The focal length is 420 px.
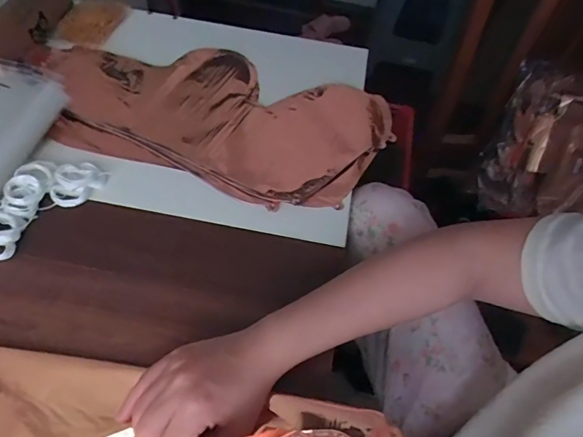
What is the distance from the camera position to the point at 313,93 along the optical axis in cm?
55.0

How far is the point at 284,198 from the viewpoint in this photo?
455mm

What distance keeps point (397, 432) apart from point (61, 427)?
0.26 m

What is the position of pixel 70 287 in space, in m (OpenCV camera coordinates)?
(-0.201, 0.063, 0.386)

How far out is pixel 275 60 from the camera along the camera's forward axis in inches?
26.25

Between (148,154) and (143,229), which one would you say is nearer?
(143,229)

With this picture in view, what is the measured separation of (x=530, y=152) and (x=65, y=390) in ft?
2.95

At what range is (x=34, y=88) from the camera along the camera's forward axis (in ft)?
1.52

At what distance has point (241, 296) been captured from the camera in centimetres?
39.7

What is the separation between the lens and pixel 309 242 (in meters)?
0.43

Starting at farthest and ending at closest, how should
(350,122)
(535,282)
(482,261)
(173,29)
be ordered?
(173,29)
(350,122)
(482,261)
(535,282)

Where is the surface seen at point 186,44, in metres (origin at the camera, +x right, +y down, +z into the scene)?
(-0.161, -0.269, 0.652)

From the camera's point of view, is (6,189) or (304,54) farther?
(304,54)

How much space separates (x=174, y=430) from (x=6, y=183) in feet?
0.98

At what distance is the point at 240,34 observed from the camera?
25.45 inches

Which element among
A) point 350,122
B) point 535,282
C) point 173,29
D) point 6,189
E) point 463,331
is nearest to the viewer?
point 535,282

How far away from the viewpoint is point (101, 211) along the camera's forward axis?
0.43 metres

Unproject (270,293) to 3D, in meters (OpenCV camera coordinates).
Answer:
(-0.020, 0.071, 0.400)

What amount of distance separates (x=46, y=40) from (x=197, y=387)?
1.662 ft

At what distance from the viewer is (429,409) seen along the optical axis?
1.590ft

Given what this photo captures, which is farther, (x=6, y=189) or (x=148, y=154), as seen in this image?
(x=148, y=154)

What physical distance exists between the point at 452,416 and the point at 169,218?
0.38 meters

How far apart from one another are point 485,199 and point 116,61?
0.73m
